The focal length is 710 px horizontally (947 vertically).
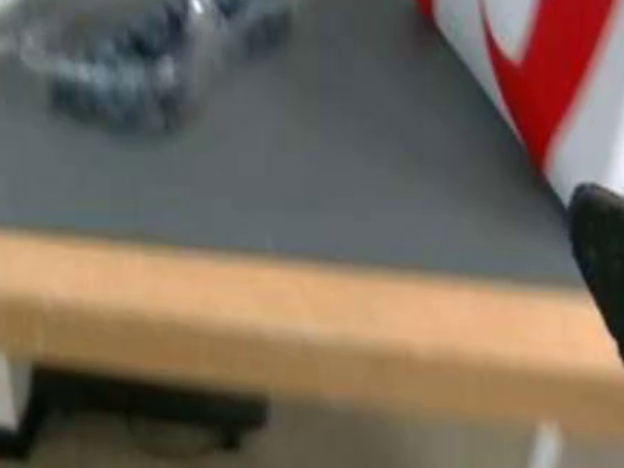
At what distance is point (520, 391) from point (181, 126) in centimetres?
19.3

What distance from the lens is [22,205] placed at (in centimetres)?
29.5

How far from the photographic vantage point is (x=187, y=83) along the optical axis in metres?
0.38

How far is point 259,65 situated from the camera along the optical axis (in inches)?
17.03

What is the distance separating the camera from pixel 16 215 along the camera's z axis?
0.29m

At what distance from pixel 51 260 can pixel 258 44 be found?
0.23 m

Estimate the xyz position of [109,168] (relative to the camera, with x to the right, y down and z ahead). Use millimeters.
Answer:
(-97, -23, 325)

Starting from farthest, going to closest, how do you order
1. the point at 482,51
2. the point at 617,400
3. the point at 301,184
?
the point at 482,51, the point at 301,184, the point at 617,400

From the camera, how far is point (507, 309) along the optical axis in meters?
0.28

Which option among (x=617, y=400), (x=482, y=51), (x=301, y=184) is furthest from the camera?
(x=482, y=51)

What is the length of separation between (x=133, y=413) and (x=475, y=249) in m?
1.12

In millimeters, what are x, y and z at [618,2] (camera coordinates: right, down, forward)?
(116, -67, 283)

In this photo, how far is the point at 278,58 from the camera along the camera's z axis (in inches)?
17.62

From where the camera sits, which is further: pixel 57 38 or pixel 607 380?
pixel 57 38

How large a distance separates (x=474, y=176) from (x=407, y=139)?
0.04 meters

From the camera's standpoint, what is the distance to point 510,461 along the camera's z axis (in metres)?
1.38

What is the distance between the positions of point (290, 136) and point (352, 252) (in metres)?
0.09

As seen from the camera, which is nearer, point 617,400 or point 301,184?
point 617,400

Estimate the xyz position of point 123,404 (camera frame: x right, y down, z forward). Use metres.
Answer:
(-0.351, 0.238, 1.289)

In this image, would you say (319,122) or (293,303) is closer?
(293,303)

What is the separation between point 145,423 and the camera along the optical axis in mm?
1314

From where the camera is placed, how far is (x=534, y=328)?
26.9 cm

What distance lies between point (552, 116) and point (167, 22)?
0.767ft
